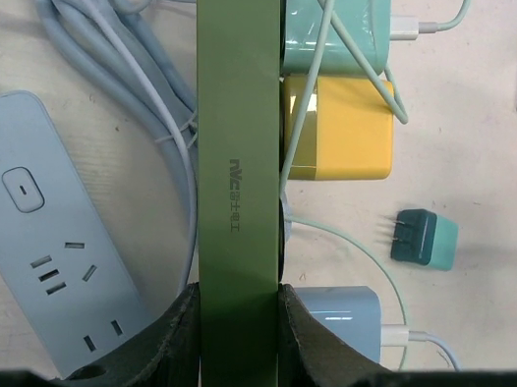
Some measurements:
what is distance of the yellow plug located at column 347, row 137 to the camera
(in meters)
0.151

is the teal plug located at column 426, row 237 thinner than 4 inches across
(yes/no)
yes

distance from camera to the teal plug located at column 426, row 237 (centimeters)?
27.9

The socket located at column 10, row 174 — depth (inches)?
5.9

